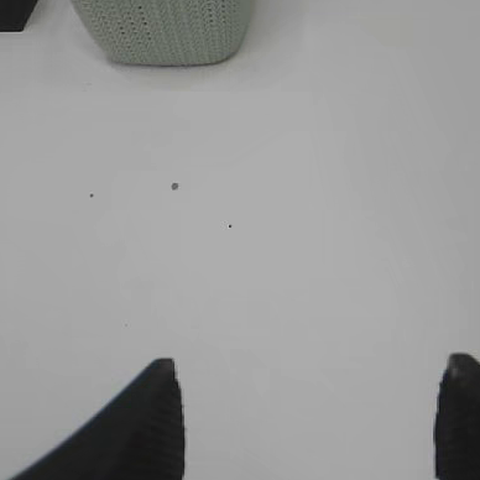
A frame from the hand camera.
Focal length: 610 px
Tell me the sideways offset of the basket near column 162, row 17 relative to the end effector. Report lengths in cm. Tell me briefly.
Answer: My estimate is 10.6cm to the left.
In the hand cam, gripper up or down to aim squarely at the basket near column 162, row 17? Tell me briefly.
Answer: I'd say up.
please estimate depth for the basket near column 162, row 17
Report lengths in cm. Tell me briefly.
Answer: About 48.5cm.
